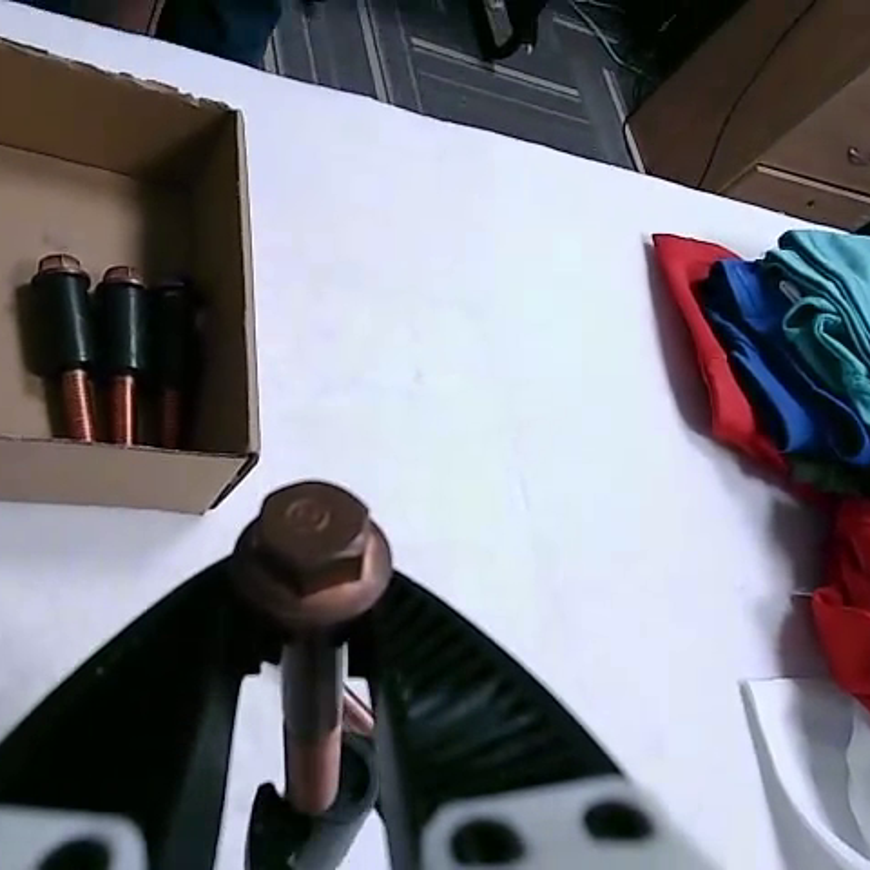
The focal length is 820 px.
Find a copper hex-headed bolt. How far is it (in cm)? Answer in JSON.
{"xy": [62, 281], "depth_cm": 31.1}
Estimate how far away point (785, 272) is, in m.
0.49
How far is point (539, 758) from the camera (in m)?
0.09
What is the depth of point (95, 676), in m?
0.10
